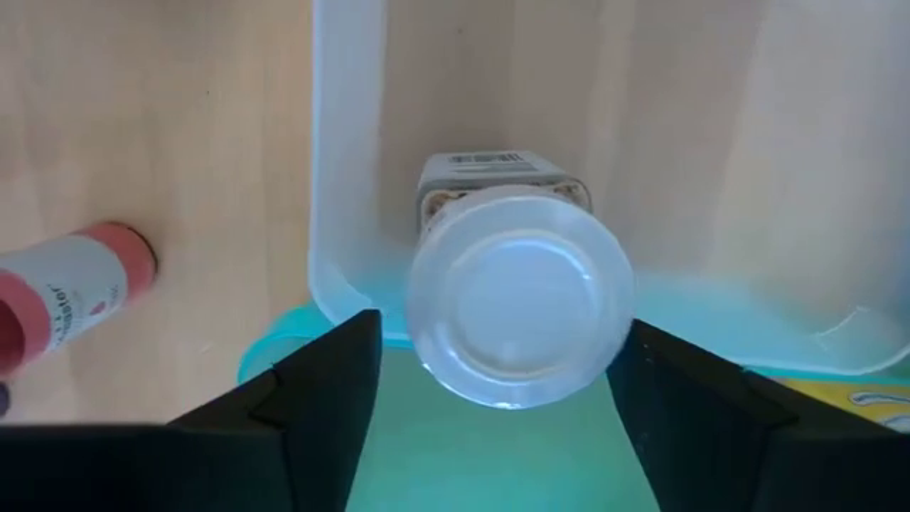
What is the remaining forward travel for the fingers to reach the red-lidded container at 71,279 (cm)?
4.6 cm
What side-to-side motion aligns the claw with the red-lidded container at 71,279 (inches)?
Left: 5.5 in
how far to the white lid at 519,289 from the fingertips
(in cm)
2.5 cm
